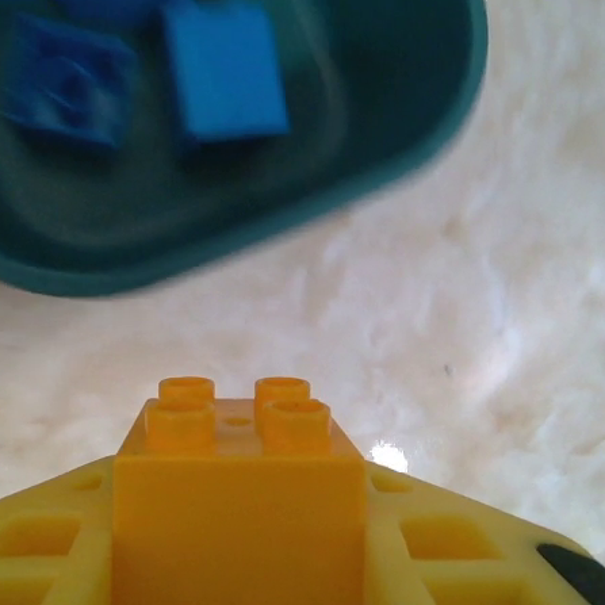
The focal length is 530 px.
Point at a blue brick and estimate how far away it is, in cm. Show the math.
Location: (72, 75)
Endpoints: (11, 74), (130, 94)
Apparent span = sqrt((130 - 11)**2 + (94 - 74)**2) = 121 px
Physical span ~ 3.5 cm
Distance = focal length * physical span / apparent span = 530 * 3.5 / 121 = 15.3 cm
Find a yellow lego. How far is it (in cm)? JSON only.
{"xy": [240, 505], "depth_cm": 6.1}
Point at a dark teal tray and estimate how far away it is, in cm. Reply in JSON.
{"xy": [382, 41], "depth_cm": 18.2}
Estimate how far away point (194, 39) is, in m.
0.160
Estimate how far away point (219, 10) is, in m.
0.162
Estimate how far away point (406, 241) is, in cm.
21.5
